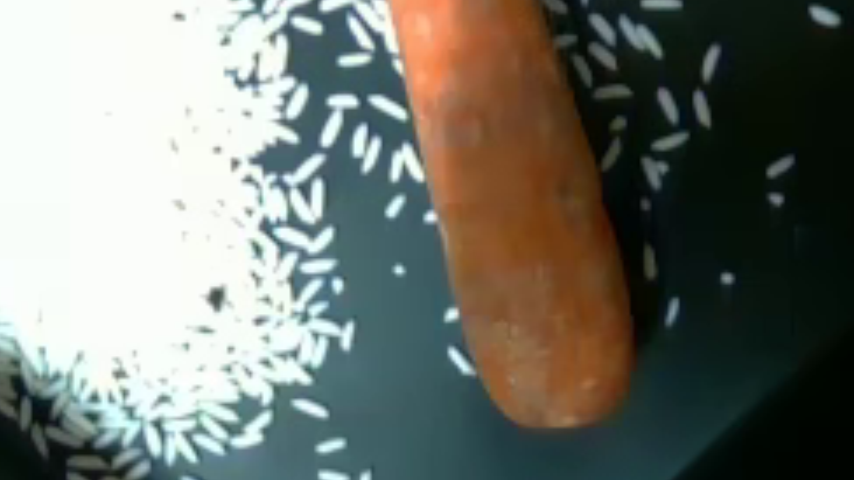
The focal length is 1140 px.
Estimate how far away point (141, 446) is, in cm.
20.8
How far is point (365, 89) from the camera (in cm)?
19.7
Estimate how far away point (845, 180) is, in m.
0.20
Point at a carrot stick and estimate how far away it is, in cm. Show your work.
Pixel: (512, 180)
Edge pixels: (412, 102), (558, 67)
Size in the image = sqrt((558 - 412)^2 + (102 - 67)^2) = 150 px
Actual size: about 2.4 cm
Depth = focal length * actual size / size in the image = 1140 * 2.4 / 150 = 18.2 cm
